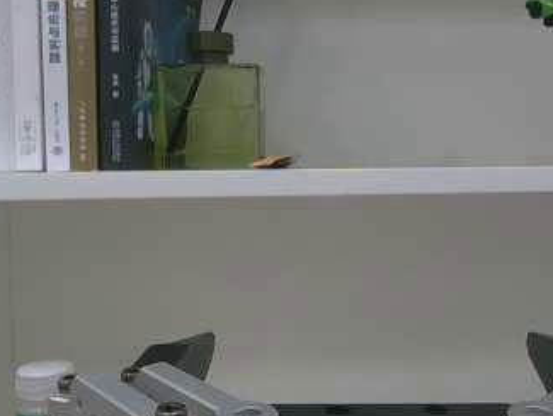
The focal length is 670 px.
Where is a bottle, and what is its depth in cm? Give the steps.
Pixel: (208, 96)
Edge pixels: (159, 99), (259, 99)
Size in pixels = 259 - 159 = 100 px
Real size ≈ 8.4 cm
Distance = focal length * real size / size in pixels = 670 * 8.4 / 100 = 56.3 cm
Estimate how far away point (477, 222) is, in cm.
72.0
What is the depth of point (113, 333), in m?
0.686
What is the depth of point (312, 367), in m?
0.709
